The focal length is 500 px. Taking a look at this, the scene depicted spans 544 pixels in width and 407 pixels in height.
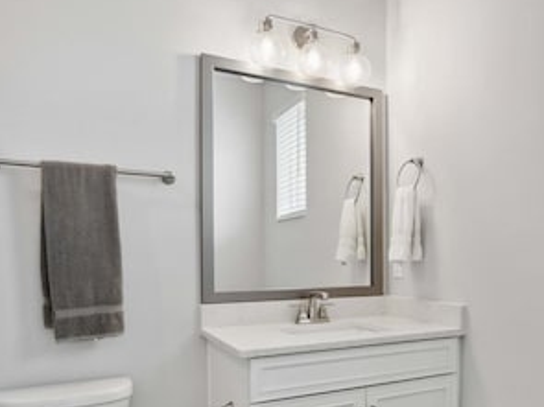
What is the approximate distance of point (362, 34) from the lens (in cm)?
256

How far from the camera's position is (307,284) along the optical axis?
2.33 m

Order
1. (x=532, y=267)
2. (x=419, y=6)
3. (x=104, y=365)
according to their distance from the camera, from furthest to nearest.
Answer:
1. (x=419, y=6)
2. (x=104, y=365)
3. (x=532, y=267)

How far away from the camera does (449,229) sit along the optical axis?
6.84ft

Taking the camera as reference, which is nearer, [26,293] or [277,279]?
[26,293]

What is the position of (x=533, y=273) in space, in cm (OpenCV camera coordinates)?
(94, 25, 167)

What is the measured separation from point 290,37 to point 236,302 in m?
1.24

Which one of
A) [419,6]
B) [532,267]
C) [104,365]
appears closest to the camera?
[532,267]

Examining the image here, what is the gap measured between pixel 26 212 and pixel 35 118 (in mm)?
345

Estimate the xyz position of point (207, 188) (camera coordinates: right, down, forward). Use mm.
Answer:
(-255, -52, 2171)

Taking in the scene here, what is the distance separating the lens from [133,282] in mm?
2056

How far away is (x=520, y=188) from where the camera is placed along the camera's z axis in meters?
1.75

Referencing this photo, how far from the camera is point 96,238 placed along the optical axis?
6.43ft

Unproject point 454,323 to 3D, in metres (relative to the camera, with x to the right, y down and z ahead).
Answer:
(0.77, 0.50, 1.98)

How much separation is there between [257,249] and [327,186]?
0.46m

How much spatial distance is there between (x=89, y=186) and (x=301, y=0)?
4.24 ft

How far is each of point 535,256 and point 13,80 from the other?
197 cm

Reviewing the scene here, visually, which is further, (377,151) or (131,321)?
(377,151)

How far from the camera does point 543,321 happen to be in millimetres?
1615

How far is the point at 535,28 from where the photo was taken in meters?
1.74

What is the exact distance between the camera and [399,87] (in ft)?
8.22

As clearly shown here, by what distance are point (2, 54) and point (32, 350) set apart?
106 centimetres

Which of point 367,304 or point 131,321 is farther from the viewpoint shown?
point 367,304
